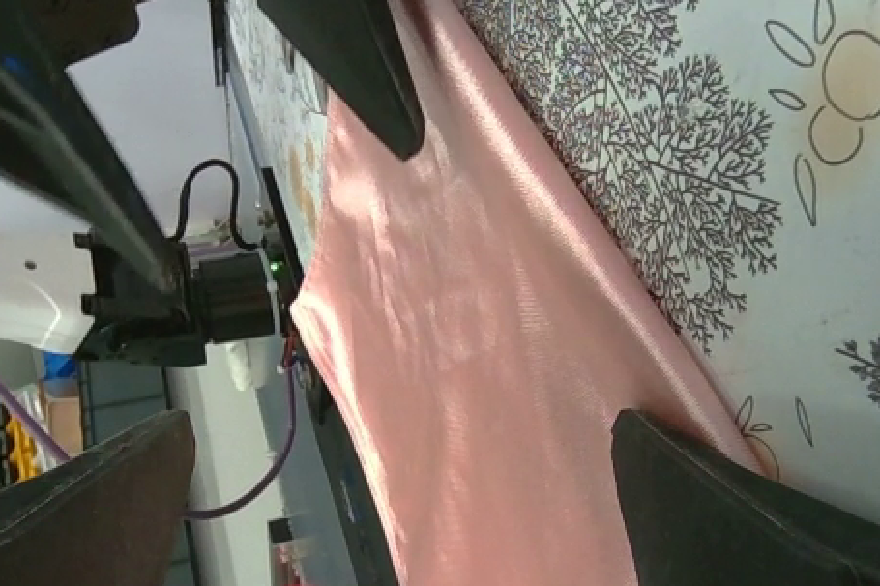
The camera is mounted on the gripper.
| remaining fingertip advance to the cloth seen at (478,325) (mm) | 56 |
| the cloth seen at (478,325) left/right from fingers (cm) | right: 2.1 |
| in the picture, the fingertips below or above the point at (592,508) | above |
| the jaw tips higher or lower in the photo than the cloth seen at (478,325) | lower |
